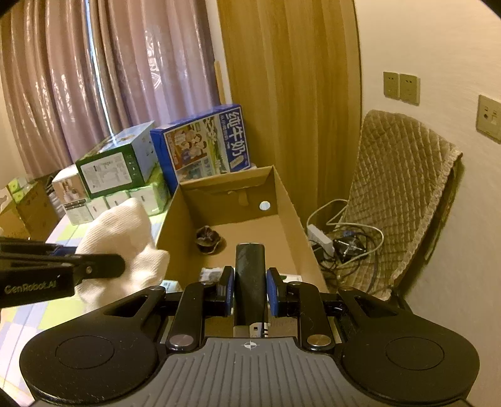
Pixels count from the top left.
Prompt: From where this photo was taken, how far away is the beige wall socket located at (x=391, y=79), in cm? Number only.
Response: 56.9

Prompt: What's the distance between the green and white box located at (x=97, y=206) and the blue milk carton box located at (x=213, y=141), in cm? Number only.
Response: 40.7

